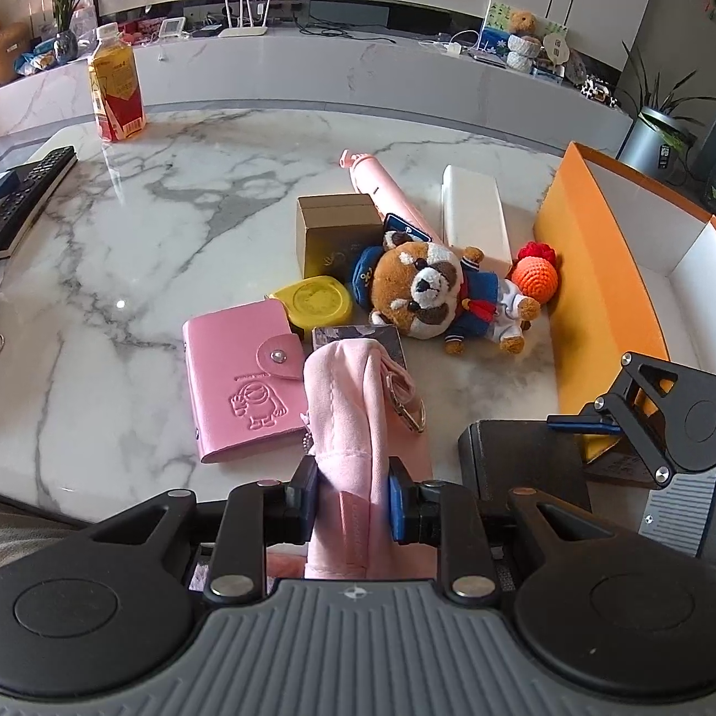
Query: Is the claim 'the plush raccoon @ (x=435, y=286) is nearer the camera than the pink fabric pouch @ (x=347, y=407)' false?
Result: yes
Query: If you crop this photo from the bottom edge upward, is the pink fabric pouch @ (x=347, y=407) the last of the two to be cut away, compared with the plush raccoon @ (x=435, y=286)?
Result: no
